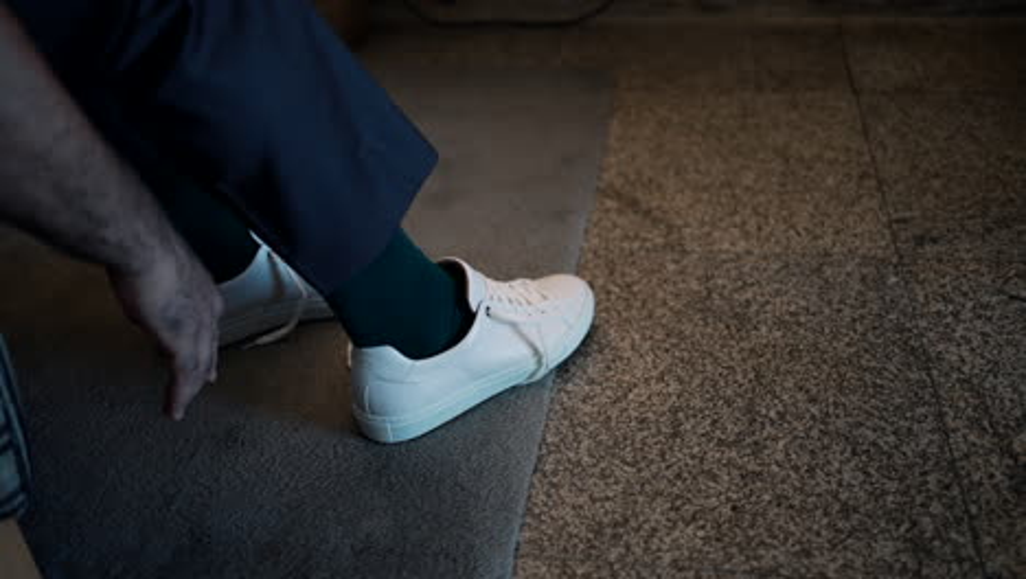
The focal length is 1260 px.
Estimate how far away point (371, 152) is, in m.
1.12
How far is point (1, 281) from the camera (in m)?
1.62
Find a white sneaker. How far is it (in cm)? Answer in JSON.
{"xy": [476, 360], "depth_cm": 130.5}
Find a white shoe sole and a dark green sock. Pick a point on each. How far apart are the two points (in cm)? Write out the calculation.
White shoe sole: at (461, 395), depth ~ 131.6 cm
Dark green sock: at (404, 303), depth ~ 123.3 cm
Offset in the image plane ~ 11.0 cm
Depth offset = 131.6 - 123.3 = 8.3 cm
Straight-line distance = sqrt(offset in the image plane**2 + depth offset**2) = sqrt(11.0**2 + 8.3**2) = 13.8 cm
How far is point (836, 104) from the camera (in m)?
1.88
